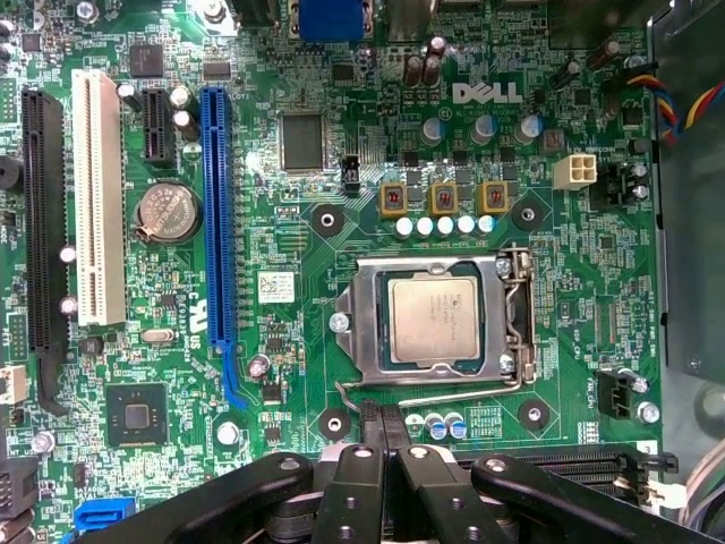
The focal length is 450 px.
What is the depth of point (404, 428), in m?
0.145
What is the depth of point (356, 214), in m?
0.167
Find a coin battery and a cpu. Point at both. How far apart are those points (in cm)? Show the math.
Coin battery: pixel (164, 209), depth ≈ 15.8 cm
Cpu: pixel (433, 321), depth ≈ 16.2 cm
Difference in the image plane ≈ 10.3 cm
Depth difference = 16.2 - 15.8 = 0.4 cm
Distance = sqrt(difference in the image plane^2 + depth difference^2) = sqrt(10.3^2 + 0.4^2) = 10.3 cm
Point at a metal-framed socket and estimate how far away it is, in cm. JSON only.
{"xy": [363, 329], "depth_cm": 16.4}
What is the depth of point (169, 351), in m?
0.164
